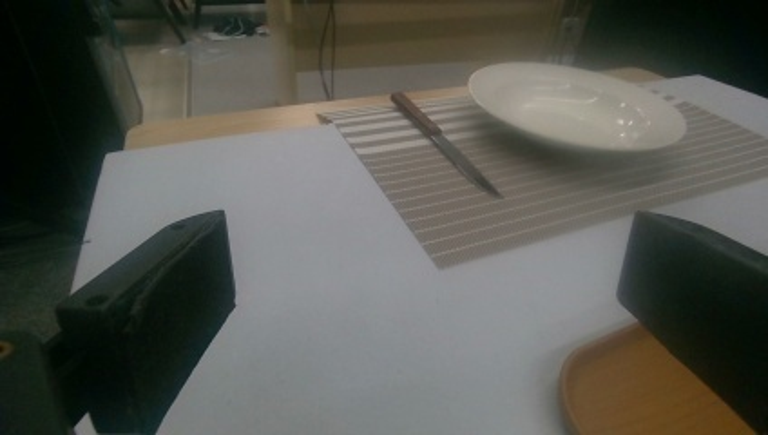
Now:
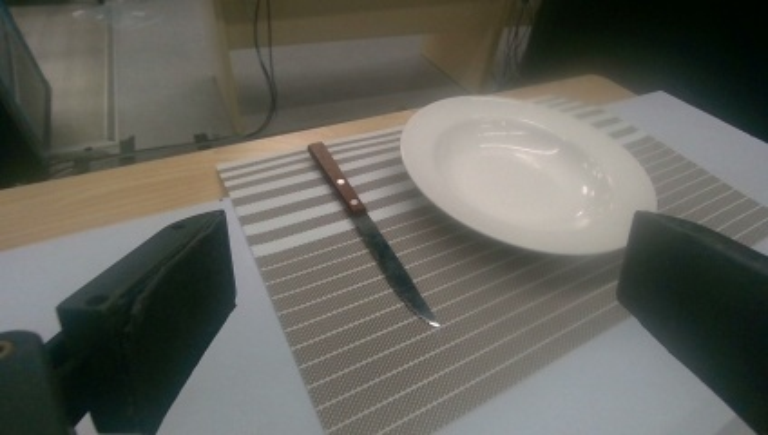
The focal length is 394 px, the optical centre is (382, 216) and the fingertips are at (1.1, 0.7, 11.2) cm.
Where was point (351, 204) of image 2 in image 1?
[430, 127]
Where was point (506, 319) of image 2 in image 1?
[561, 198]
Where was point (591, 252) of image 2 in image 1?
[631, 150]
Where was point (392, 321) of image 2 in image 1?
[467, 193]
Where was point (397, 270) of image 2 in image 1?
[468, 165]
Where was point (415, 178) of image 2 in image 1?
[482, 104]
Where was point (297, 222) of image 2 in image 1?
[388, 138]
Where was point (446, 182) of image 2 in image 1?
[506, 114]
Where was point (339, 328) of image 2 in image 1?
[428, 194]
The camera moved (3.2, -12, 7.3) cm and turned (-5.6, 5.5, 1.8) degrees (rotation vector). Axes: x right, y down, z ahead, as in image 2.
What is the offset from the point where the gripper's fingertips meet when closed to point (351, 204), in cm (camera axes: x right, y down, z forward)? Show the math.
In image 1: (430, 127)
Lens distortion: small
Corrected for the turn = (430, 127) rotated by (5.6, -5.5, -1.8) degrees = (389, 85)
Parallax in y = 85 - 204 = -119 px
Pixels from centre = 85 - 216 = -131 px
Depth = (focal length * move down - pixels from centre * move ahead) / parallax = (394 * (-12) - (-131) * 7.3) / (-119) = (-4728 - (-956.3)) / (-119) = -3771.7 / (-119) = 31.7 cm
Right of the camera = (x - centre x) * depth / focal length = (351 - 382) * 31.7 / 394 = -2.5 cm
Down from the camera = (y - centre y) * depth / focal length = (204 - 216) * 31.7 / 394 = -1.0 cm
From the fingertips = (right, down, depth) - fingertips = (-2.5, -1.0, 31.7) - (1.1, 0.7, 11.2) = (-3.6, -1.7, 20.5) cm
Between the fingers? no
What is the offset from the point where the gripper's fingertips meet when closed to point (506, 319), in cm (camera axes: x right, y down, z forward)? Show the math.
In image 1: (561, 198)
Lens distortion: small
Corrected for the turn = (561, 198) rotated by (5.6, -5.5, -1.8) degrees = (517, 156)
Parallax in y = 156 - 319 = -163 px
Pixels from centre = 156 - 216 = -60 px
Depth = (focal length * move down - pixels from centre * move ahead) / parallax = (394 * (-12) - (-60) * 7.3) / (-163) = (-4728 - (-438)) / (-163) = -4290 / (-163) = 26.3 cm
Right of the camera = (x - centre x) * depth / focal length = (506 - 382) * 26.3 / 394 = 8.3 cm
Down from the camera = (y - centre y) * depth / focal length = (319 - 216) * 26.3 / 394 = 6.9 cm
From the fingertips = (right, down, depth) - fingertips = (8.3, 6.9, 26.3) - (1.1, 0.7, 11.2) = (7.2, 6.2, 15.1) cm
Between the fingers? no
